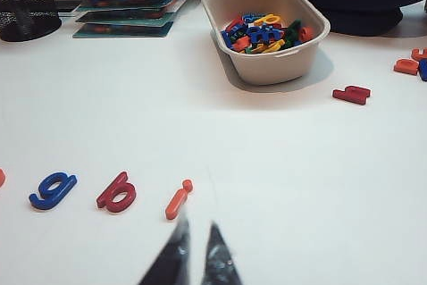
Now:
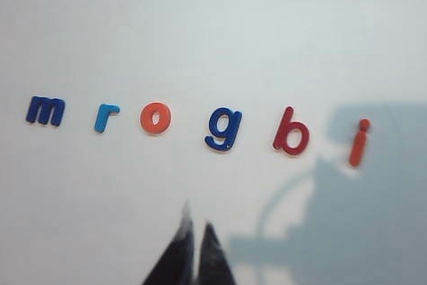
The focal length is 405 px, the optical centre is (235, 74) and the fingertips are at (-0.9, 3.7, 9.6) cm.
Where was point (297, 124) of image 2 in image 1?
[126, 185]
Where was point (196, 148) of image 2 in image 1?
[19, 207]
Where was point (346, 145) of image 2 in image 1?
[167, 201]
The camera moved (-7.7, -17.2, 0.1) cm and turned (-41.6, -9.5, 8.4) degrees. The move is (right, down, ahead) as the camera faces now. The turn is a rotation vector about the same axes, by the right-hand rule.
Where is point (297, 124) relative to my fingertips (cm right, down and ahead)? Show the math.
In image 1: (126, 185)
Lens distortion: small
Without the rotation = (126, 185) rotated by (41.6, 9.5, -8.4) degrees = (188, -113)
Parallax in y = -113 - 124 = -237 px
Pixels from centre = -113 - 74 = -187 px
Depth = (focal length × move down - pixels from centre × move ahead) / parallax = (405 × (-17.2) - (-187) × 0.1) / (-237) = (-6966 - (-18.7)) / (-237) = -6947.3 / (-237) = 29.3 cm
Right of the camera = (x - centre x) × depth / focal length = (297 - 235) × 29.3 / 405 = 4.5 cm
Down from the camera = (y - centre y) × depth / focal length = (124 - 74) × 29.3 / 405 = 3.6 cm
Offset = (right, down, depth) - fingertips = (4.5, 3.6, 29.3) - (-0.9, 3.7, 9.6) = (5.4, -0.1, 19.7) cm
Between the fingers? no
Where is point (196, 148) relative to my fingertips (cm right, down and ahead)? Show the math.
In image 1: (19, 207)
Lens distortion: small
Without the rotation = (19, 207) rotated by (41.6, 9.5, -8.4) degrees = (97, -75)
Parallax in y = -75 - 148 = -223 px
Pixels from centre = -75 - 74 = -149 px
Depth = (focal length × move down - pixels from centre × move ahead) / parallax = (405 × (-17.2) - (-149) × 0.1) / (-223) = (-6966 - (-14.9)) / (-223) = -6951.1 / (-223) = 31.2 cm
Right of the camera = (x - centre x) × depth / focal length = (196 - 235) × 31.2 / 405 = -3.0 cm
Down from the camera = (y - centre y) × depth / focal length = (148 - 74) × 31.2 / 405 = 5.7 cm
Offset = (right, down, depth) - fingertips = (-3.0, 5.7, 31.2) - (-0.9, 3.7, 9.6) = (-2.1, 2.0, 21.6) cm
Between the fingers? no
